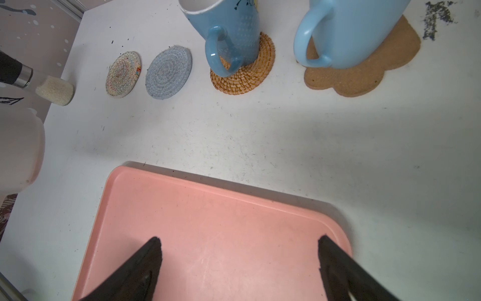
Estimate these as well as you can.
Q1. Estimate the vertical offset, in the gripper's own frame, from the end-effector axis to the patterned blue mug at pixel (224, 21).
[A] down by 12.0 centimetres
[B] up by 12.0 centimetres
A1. B

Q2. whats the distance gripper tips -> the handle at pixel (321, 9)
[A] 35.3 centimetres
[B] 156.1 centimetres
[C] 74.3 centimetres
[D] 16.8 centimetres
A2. D

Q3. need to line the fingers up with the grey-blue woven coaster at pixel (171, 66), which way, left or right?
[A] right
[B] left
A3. B

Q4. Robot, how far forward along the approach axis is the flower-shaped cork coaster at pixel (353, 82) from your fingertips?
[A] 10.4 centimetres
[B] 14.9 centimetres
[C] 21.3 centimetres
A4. B

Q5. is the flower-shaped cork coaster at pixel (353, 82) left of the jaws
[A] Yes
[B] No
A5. B

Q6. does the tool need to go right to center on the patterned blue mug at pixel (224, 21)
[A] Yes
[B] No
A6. B

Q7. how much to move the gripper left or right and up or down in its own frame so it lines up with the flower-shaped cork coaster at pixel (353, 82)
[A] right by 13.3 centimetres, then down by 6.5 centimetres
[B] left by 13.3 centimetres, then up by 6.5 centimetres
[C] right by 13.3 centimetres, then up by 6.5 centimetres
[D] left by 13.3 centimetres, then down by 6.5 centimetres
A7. C

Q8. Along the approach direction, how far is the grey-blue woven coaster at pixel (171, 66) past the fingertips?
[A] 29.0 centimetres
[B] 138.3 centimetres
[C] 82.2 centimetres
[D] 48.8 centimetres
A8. A

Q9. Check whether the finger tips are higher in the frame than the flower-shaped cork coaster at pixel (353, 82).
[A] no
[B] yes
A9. A

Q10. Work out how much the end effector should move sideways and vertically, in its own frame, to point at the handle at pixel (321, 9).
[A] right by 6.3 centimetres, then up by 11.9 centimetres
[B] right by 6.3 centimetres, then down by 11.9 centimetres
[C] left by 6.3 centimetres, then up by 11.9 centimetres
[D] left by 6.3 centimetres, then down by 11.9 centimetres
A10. A

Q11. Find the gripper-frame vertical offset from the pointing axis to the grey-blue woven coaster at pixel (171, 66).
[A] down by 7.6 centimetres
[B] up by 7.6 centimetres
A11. B

